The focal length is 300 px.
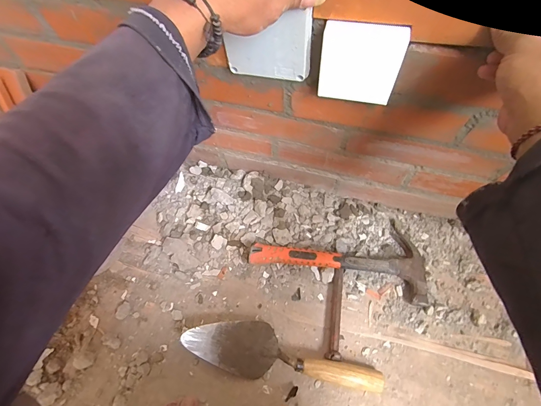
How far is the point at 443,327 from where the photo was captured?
0.511 metres

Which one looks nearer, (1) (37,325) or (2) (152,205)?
(1) (37,325)

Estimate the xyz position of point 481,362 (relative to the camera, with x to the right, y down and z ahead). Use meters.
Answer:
(0.339, 0.256, 0.483)

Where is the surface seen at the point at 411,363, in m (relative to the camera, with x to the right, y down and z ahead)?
(0.232, 0.263, 0.493)

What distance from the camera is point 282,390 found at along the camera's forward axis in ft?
1.586

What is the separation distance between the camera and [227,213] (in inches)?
24.28

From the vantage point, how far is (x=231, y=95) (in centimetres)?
46.7

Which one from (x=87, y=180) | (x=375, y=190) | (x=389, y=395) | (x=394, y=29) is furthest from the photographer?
(x=375, y=190)

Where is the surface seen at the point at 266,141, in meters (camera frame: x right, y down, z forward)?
(-0.007, -0.112, 0.545)

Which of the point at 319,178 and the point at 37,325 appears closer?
the point at 37,325

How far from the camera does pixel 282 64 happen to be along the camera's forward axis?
1.228ft

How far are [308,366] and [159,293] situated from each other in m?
0.293

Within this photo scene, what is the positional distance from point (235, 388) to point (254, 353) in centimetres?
6.3

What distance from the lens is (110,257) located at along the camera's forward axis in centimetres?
58.6

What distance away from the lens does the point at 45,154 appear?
185 millimetres

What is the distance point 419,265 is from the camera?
535mm

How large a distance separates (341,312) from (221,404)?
0.807 feet

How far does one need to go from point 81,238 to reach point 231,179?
0.468m

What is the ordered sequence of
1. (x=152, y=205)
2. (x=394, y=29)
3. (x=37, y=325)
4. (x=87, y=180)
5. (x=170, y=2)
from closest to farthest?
(x=37, y=325)
(x=87, y=180)
(x=170, y=2)
(x=394, y=29)
(x=152, y=205)

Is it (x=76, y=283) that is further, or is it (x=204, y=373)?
(x=204, y=373)

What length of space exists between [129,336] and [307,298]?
0.320m

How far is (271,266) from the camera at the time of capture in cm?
56.7

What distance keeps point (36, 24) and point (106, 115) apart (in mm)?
367
